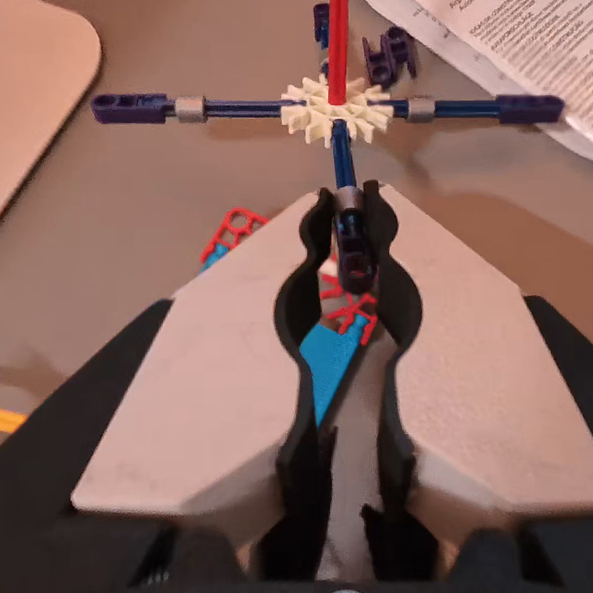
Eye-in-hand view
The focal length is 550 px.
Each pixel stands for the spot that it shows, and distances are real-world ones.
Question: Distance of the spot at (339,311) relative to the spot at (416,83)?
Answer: 0.102 m

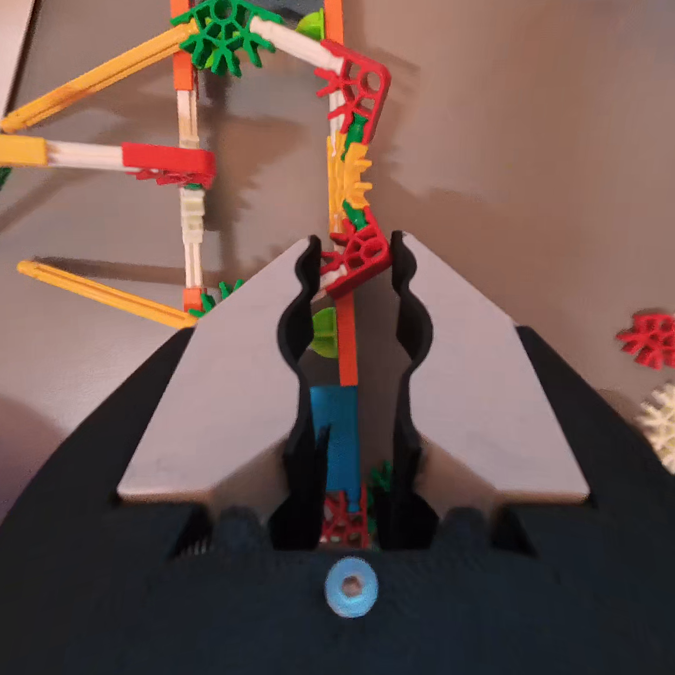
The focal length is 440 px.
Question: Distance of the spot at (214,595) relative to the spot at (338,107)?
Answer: 0.137 m

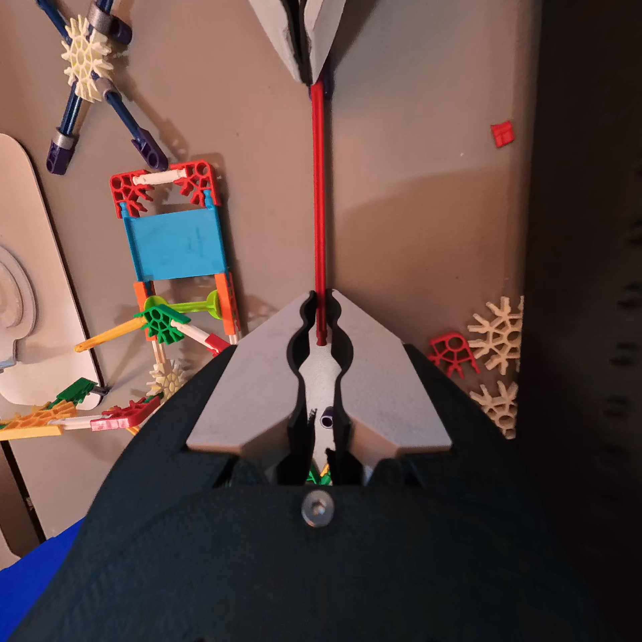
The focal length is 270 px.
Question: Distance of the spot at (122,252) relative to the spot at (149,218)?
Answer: 0.053 m

